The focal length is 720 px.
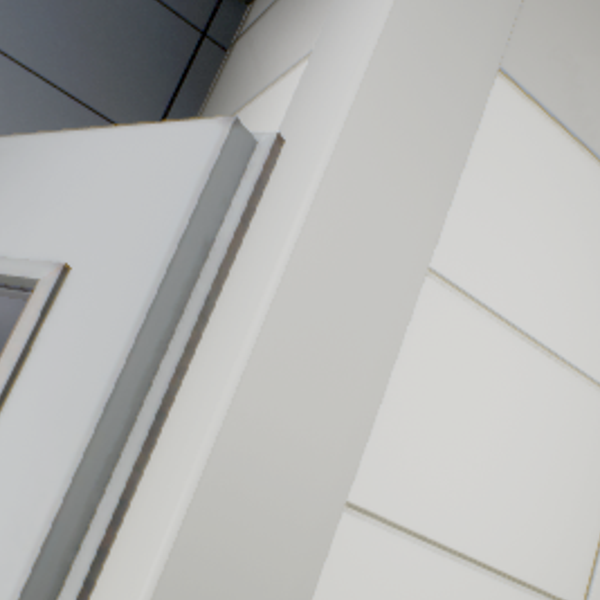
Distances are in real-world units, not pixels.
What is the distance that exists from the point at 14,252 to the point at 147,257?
34cm

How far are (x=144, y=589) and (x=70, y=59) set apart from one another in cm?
191

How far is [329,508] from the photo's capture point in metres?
1.25

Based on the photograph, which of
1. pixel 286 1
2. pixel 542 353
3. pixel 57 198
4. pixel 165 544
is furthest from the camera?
pixel 286 1

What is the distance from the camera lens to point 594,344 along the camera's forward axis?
1703 millimetres

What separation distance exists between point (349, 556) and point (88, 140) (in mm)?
888

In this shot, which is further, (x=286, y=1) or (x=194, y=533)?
(x=286, y=1)

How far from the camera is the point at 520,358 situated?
157 centimetres

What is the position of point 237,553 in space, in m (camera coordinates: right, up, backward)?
(-0.10, -0.42, -1.15)

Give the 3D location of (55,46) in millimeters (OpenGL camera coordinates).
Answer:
(-799, 810, -2415)

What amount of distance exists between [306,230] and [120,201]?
328mm

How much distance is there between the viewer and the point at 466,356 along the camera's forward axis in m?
1.49

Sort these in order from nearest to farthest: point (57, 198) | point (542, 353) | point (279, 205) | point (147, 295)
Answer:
1. point (147, 295)
2. point (57, 198)
3. point (279, 205)
4. point (542, 353)

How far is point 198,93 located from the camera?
266 cm

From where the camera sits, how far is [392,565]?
1.34 metres

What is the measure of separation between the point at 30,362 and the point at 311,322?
47 cm

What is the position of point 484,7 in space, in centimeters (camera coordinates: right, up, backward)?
(38, 60, -158)

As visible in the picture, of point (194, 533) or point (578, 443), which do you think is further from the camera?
point (578, 443)

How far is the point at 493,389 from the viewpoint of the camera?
1523 millimetres

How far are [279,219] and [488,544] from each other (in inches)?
31.4

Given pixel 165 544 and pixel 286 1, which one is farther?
pixel 286 1

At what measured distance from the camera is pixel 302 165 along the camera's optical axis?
140 centimetres

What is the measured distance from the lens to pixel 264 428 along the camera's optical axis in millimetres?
1201
